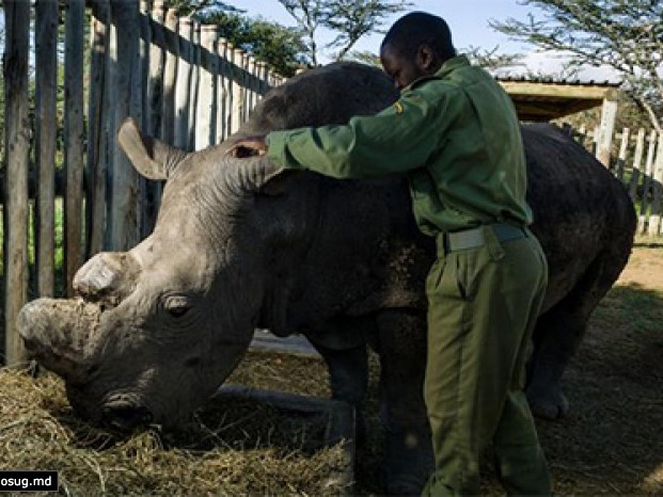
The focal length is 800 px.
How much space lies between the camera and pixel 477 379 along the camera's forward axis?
3001 mm

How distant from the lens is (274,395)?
4089 millimetres

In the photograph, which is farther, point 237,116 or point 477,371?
point 237,116

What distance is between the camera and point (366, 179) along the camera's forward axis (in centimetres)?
360

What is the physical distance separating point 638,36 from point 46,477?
105 feet

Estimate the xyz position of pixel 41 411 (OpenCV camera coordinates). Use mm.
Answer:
(-1170, 656, 3238)

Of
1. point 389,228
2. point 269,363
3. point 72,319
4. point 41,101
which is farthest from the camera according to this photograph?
point 269,363

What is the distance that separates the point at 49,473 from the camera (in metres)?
2.80

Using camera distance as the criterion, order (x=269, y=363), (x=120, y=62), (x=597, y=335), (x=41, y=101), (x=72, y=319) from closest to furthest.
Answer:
(x=72, y=319), (x=41, y=101), (x=120, y=62), (x=269, y=363), (x=597, y=335)

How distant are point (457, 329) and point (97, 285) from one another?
1.34 m

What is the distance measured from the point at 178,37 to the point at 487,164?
4175 millimetres

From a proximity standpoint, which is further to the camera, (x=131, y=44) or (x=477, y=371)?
(x=131, y=44)

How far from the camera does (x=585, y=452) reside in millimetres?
4926

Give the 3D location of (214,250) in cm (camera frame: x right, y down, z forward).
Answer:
(-46, 1, 312)

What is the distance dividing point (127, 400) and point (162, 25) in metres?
3.91

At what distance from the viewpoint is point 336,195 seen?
3.56m

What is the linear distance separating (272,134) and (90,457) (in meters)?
1.36

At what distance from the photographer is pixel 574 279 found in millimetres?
5032

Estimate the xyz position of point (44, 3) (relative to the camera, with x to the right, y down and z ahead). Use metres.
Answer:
(-1.53, -1.31, 4.29)

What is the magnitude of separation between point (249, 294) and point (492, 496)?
68.4 inches

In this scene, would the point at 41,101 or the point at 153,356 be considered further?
the point at 41,101

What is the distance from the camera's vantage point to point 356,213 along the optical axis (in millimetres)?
3556

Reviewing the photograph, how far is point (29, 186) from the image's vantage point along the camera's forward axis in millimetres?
4423
